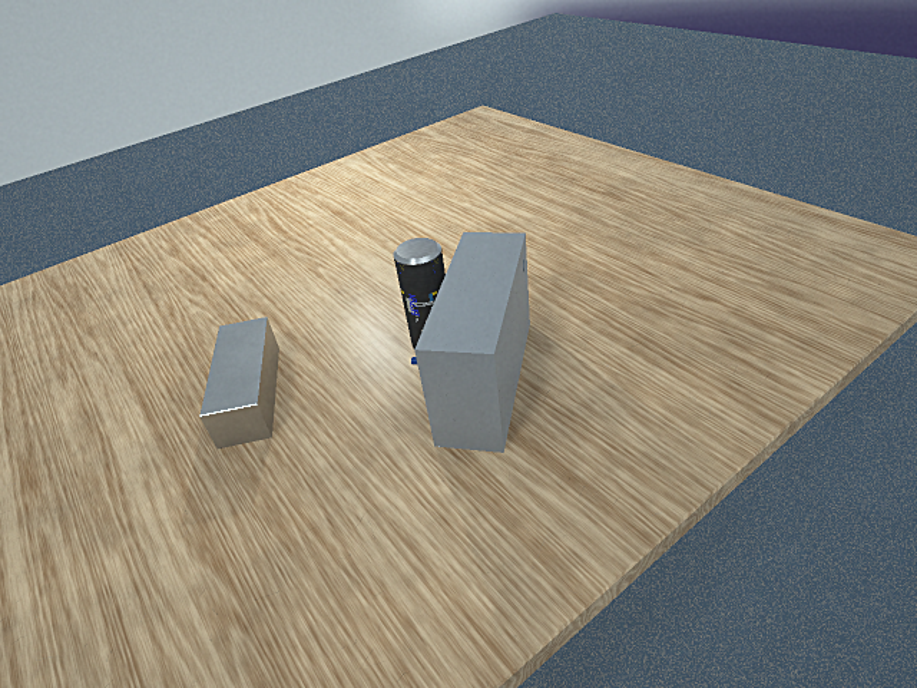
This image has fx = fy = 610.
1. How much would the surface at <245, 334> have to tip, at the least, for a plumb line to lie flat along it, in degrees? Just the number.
90
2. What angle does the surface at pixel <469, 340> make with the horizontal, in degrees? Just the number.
0
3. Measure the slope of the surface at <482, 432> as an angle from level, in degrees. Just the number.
90
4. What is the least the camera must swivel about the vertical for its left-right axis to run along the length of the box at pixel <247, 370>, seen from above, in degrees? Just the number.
80
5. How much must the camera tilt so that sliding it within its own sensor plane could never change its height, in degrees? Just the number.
51
